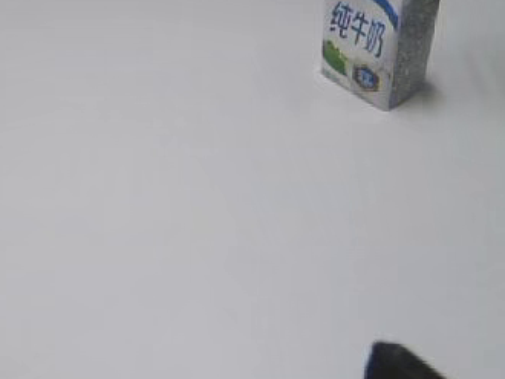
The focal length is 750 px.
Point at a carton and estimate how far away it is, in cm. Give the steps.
Location: (383, 12)
Endpoints: (325, 6), (435, 21)
Size in pixels = sqrt((435 - 325)**2 + (21 - 6)**2) = 111 px
Actual size ~ 6.7 cm
Distance = focal length * actual size / size in pixels = 750 * 6.7 / 111 = 45.3 cm
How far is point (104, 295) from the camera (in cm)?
41.8
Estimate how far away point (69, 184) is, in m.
0.481
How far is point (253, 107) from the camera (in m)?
0.511
